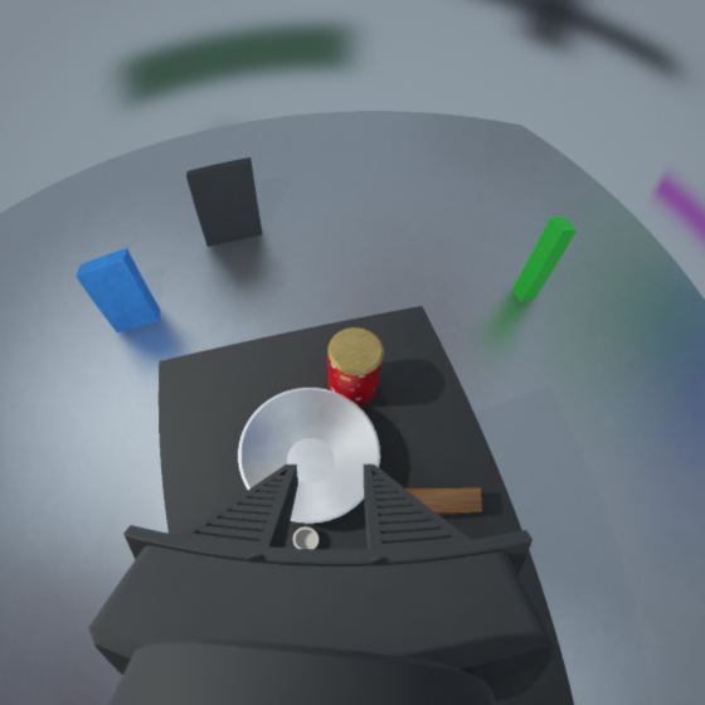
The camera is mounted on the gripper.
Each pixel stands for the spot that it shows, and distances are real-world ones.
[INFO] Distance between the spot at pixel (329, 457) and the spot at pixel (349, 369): 14 cm
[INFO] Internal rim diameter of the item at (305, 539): 3 cm
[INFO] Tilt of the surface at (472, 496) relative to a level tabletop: 0 degrees
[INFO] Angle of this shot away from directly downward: 33 degrees
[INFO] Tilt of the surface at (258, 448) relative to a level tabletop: 41 degrees
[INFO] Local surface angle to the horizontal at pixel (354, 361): 0 degrees
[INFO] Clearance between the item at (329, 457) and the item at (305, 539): 3 cm
